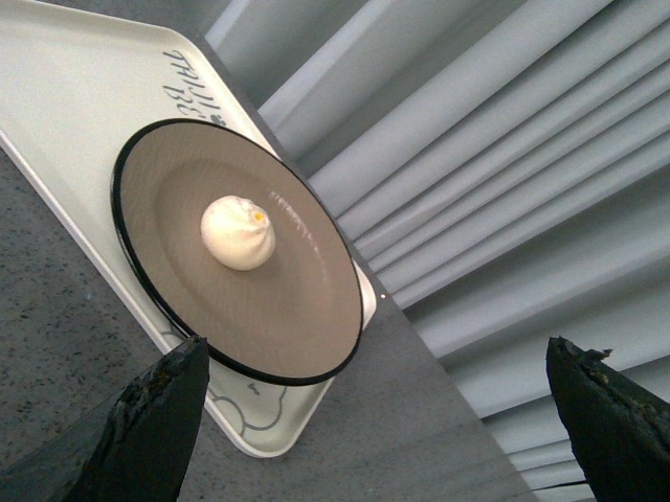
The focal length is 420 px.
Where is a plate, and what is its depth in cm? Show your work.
Pixel: (280, 321)
Edge pixels: (135, 135), (340, 369)
Span in pixels = sqrt((340 - 135)^2 + (369 - 135)^2) = 311 px
True span ≈ 21.3 cm
Distance = focal length * true span / span in pixels = 420 * 21.3 / 311 = 28.8 cm
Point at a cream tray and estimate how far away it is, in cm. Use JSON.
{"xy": [87, 77], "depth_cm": 34.1}
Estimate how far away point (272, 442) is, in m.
0.28
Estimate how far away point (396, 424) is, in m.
0.42
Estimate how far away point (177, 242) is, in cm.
27.9
